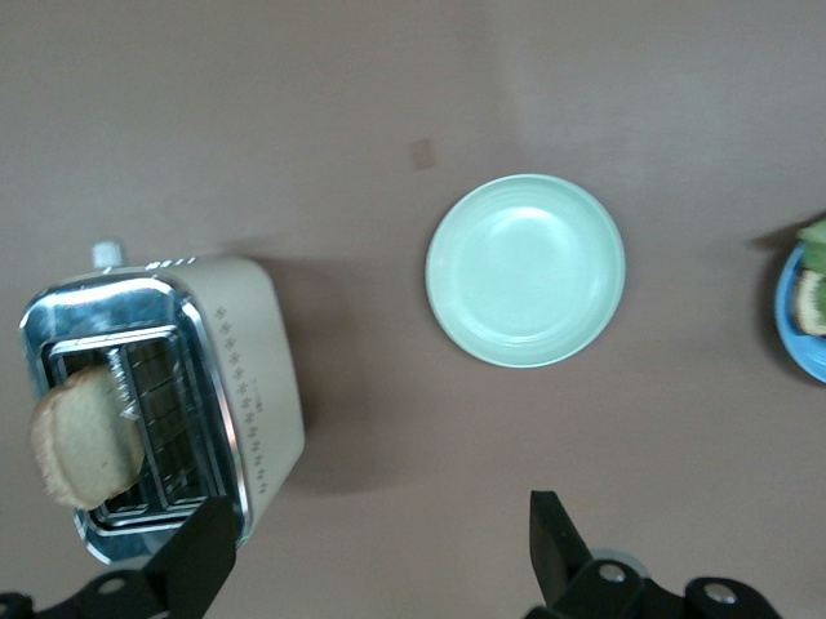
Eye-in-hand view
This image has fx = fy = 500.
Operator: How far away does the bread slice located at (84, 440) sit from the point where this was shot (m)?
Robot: 0.374
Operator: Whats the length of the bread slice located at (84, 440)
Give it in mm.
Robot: 97
